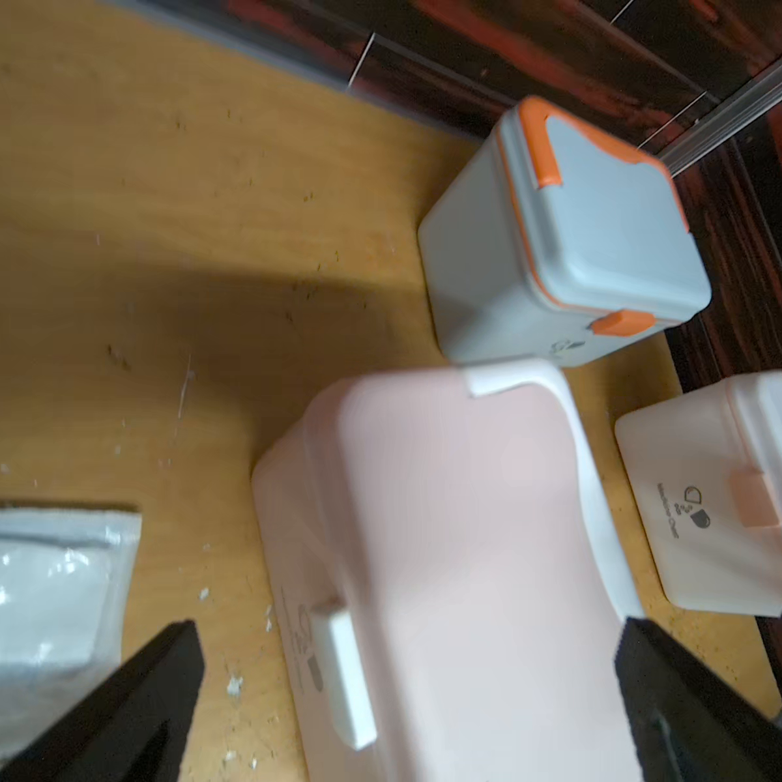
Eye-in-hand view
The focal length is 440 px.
Would a 0.2 m advance of the TCP along its approach vector fall short of the lid near x=610, y=246?
Options: No | Yes
Answer:
Yes
In gripper terms, how much left/right and up/down until the tool tip points at the lid near x=610, y=246?
Options: left: 0.15 m and down: 0.03 m | right: 0.15 m and down: 0.03 m | right: 0.15 m and up: 0.03 m | left: 0.15 m and up: 0.03 m
Answer:
right: 0.15 m and up: 0.03 m
